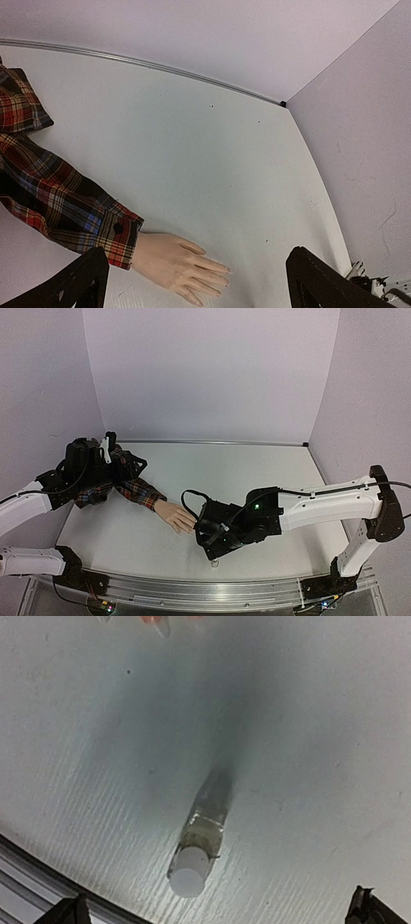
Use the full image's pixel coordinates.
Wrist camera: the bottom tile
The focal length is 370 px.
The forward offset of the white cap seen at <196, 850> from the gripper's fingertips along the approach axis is 68 millimetres.
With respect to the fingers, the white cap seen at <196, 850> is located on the left.
